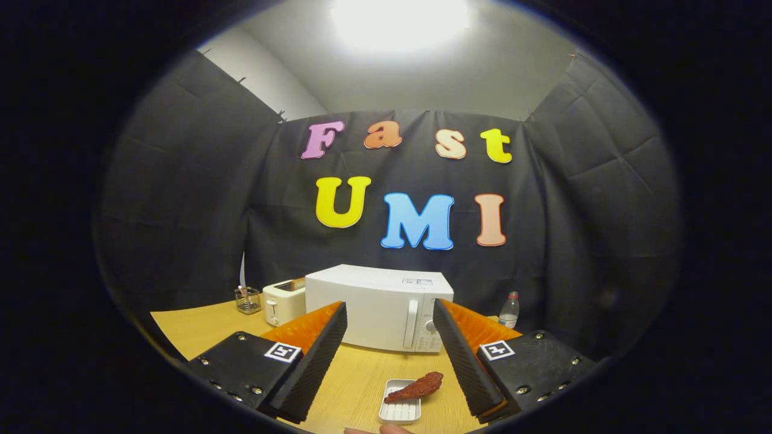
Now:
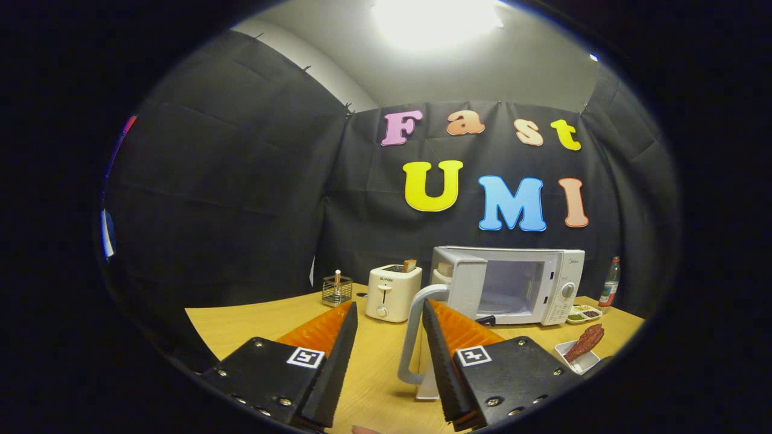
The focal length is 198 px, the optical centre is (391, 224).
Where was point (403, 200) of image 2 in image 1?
[314, 215]
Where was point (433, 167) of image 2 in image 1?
[343, 183]
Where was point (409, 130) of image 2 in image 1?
[328, 143]
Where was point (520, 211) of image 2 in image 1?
[424, 230]
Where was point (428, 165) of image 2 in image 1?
[338, 181]
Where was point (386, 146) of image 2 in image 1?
[305, 159]
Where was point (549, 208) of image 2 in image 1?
[460, 226]
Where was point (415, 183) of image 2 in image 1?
[325, 199]
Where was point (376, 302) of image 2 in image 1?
[269, 313]
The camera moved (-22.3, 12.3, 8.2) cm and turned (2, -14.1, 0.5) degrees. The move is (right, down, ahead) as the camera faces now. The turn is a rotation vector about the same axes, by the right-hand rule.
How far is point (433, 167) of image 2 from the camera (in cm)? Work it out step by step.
In image 1: (343, 183)
Lens distortion: too large to triangulate
Depth by eye ≈ 98.8 cm
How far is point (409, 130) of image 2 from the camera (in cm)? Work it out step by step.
In image 1: (328, 143)
Lens distortion: too large to triangulate
Depth by eye ≈ 110.6 cm
